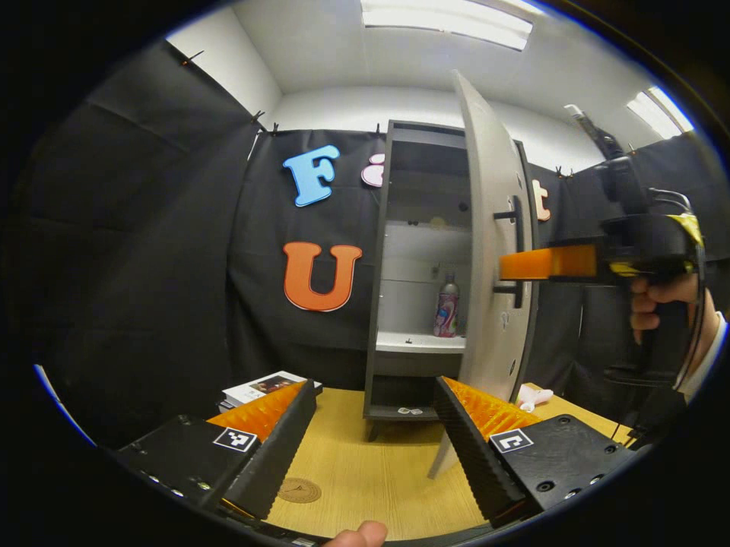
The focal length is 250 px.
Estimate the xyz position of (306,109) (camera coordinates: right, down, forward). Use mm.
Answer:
(-373, -1102, 1106)

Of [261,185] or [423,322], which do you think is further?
[261,185]

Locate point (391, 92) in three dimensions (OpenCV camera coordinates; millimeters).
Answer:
(141, -1307, 1126)

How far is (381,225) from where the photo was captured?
495 millimetres

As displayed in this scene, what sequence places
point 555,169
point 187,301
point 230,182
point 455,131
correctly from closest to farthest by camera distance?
1. point 455,131
2. point 187,301
3. point 230,182
4. point 555,169

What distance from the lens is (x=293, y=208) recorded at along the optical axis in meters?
0.98

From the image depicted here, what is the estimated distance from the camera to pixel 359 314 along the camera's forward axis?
877mm

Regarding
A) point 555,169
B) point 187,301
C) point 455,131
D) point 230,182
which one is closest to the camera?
point 455,131

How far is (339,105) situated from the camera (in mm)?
1111

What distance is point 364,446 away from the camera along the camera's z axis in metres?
0.45

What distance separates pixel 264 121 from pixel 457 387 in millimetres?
1541

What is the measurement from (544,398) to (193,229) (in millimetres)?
1384

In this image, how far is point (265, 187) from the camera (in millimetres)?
967

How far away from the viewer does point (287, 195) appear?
0.99 metres

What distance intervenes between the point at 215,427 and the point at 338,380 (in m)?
0.86

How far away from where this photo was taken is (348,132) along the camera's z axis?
3.420ft

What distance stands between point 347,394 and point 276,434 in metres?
0.79

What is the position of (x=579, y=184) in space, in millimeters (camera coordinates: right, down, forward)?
(1139, -555, 841)

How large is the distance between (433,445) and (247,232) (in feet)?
3.41

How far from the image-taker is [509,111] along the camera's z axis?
41.47 inches

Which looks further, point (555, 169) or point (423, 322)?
point (555, 169)

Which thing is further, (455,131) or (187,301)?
(187,301)

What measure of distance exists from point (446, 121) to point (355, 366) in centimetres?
148.0
